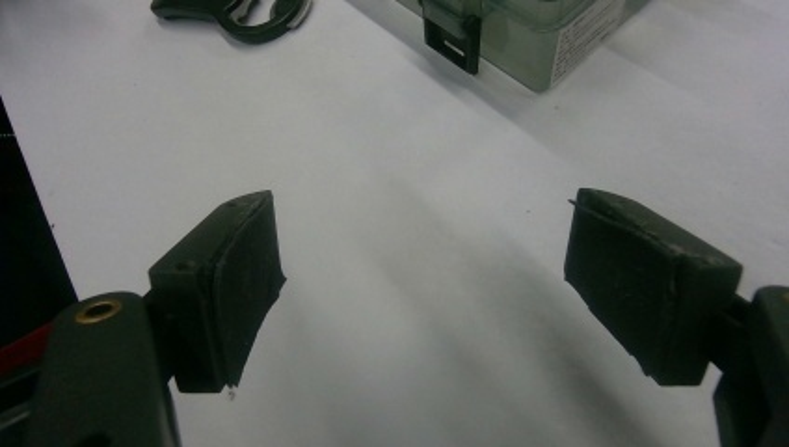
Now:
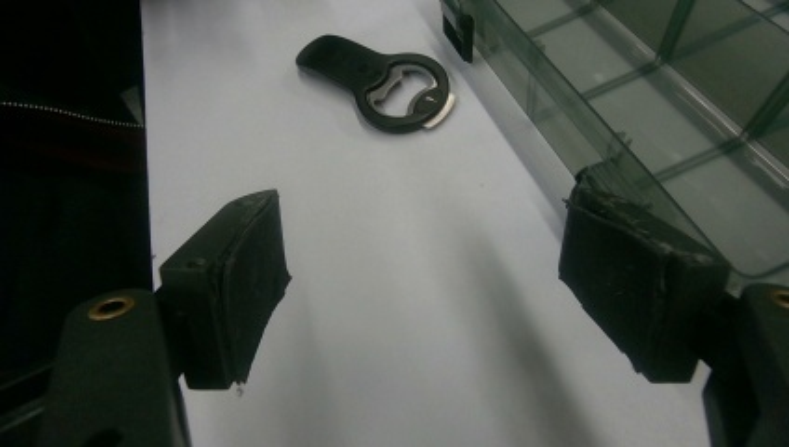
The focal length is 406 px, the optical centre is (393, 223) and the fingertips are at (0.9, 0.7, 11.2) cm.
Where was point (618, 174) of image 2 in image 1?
out of view
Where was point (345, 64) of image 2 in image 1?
out of view
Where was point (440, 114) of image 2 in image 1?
[300, 11]
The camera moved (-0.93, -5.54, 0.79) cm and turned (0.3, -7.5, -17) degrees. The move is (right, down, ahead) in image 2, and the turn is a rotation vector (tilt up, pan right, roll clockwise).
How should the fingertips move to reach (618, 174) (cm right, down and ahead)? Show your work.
Match in image 1: out of view, so can't triangulate
Depth by eye ≈ 12.2 cm
Right of the camera = (x - centre x) * depth / focal length = (618 - 393) * 12.2 / 406 = 6.8 cm
Down from the camera = (y - centre y) * depth / focal length = (174 - 223) * 12.2 / 406 = -1.5 cm
Offset = (right, down, depth) - fingertips = (6.8, -1.5, 12.2) - (0.9, 0.7, 11.2) = (5.9, -2.2, 1.0) cm
Would closing now pinch that exact spot? no
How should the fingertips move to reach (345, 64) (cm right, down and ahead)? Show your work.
Match in image 1: out of view, so can't triangulate
Depth by eye ≈ 20.9 cm
Right of the camera = (x - centre x) * depth / focal length = (345 - 393) * 20.9 / 406 = -2.5 cm
Down from the camera = (y - centre y) * depth / focal length = (64 - 223) * 20.9 / 406 = -8.2 cm
Offset = (right, down, depth) - fingertips = (-2.5, -8.2, 20.9) - (0.9, 0.7, 11.2) = (-3.4, -8.9, 9.7) cm
Would closing now pinch that exact spot? no
